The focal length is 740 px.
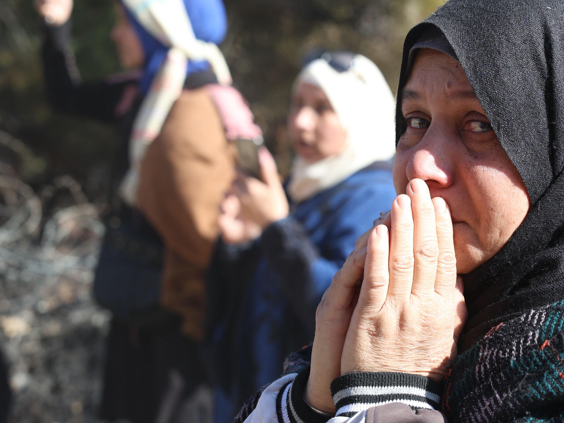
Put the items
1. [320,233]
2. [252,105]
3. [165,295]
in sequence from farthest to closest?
[252,105]
[165,295]
[320,233]

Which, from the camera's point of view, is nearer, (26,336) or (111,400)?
(111,400)

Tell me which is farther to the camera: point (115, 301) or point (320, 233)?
point (115, 301)

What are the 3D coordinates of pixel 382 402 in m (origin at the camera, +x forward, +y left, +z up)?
(1.10, -0.15, -0.29)

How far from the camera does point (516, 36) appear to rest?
3.88 ft

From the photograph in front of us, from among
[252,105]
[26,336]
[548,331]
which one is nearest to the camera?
[548,331]

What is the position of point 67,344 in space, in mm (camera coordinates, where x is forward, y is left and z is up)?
(4655, 1319, -824)

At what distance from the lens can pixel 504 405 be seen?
1.06 m

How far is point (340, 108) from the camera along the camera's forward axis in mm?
3085

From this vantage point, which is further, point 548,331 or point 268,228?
point 268,228

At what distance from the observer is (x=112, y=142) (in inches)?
192

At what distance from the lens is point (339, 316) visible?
47.7 inches

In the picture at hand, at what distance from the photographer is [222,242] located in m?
3.26

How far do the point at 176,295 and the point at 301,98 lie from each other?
3.69ft

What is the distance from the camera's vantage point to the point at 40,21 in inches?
183

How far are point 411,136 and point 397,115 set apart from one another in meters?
0.13

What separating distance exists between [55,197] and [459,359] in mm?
4295

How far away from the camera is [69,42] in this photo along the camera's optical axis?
13.8 ft

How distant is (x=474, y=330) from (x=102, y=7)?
395cm

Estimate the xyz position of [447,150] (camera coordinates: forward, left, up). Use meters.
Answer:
(1.21, -0.27, 0.10)

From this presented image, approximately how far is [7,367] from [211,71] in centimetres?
185

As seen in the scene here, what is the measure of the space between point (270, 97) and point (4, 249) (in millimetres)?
2124

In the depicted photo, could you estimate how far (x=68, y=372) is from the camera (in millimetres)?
4634
